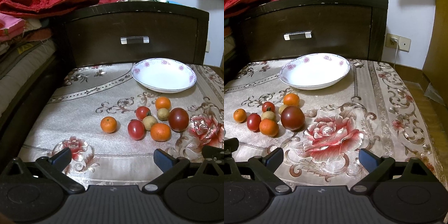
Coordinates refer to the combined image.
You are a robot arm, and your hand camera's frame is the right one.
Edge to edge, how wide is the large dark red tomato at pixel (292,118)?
4.2 centimeters

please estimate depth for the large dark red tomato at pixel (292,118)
20.9 centimeters

